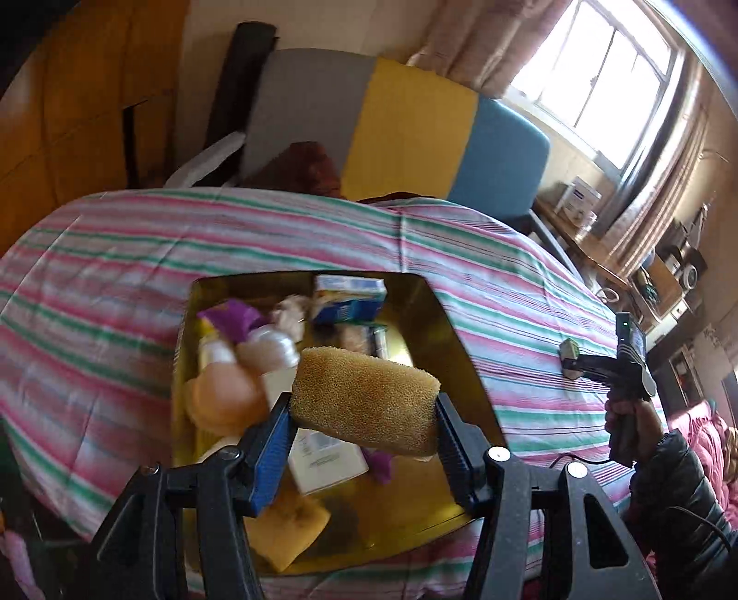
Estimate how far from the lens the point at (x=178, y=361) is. 207 millimeters
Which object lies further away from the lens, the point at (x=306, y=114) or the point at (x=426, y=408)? the point at (x=306, y=114)
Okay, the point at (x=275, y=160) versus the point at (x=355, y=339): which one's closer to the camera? the point at (x=355, y=339)
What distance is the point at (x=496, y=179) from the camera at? 889 millimeters
